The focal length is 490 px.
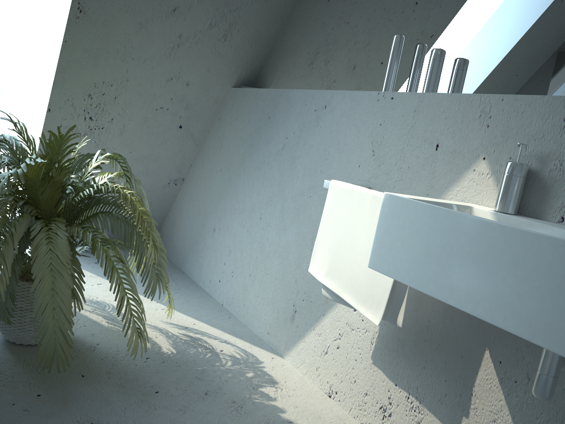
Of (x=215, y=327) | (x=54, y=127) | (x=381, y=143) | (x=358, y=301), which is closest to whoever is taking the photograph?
(x=358, y=301)

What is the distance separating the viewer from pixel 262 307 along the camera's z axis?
244cm

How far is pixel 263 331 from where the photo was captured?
2.42 meters

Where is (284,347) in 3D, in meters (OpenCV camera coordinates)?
(0.01, 0.63, 2.26)

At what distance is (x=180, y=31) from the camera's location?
99.1 inches

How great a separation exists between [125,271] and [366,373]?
0.96 m

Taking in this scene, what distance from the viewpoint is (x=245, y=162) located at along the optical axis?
269cm

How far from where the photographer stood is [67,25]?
90.9 inches

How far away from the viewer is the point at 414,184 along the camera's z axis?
5.57 feet

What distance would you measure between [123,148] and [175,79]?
0.58 meters

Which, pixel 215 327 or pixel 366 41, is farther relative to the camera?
pixel 215 327

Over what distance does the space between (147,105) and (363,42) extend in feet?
4.29

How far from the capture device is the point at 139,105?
2784 mm

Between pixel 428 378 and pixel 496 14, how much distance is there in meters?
1.22

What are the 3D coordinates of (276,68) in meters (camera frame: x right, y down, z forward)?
(-0.03, -0.80, 2.72)

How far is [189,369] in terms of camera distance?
6.53ft

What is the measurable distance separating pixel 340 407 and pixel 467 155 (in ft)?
3.53

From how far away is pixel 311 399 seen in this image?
6.34 feet

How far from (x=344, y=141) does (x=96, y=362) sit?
4.34 ft

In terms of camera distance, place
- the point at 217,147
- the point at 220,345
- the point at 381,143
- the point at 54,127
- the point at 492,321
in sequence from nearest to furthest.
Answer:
the point at 492,321 → the point at 381,143 → the point at 220,345 → the point at 54,127 → the point at 217,147

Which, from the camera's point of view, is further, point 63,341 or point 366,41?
point 366,41

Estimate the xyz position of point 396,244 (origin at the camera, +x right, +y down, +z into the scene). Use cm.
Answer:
(28, 8, 121)
